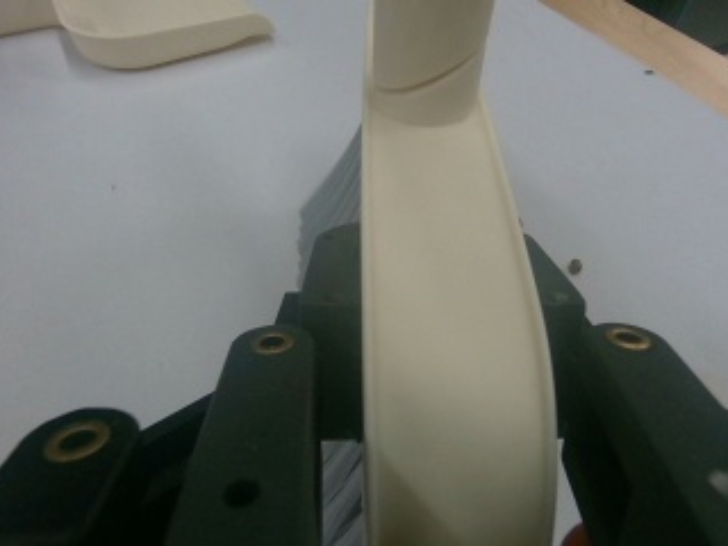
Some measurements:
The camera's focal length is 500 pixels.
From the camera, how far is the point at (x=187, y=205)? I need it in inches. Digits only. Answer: 8.0
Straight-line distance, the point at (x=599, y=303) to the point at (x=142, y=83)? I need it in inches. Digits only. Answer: 9.6
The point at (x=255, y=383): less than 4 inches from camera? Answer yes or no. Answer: Yes.
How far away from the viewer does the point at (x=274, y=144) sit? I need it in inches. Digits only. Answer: 9.0
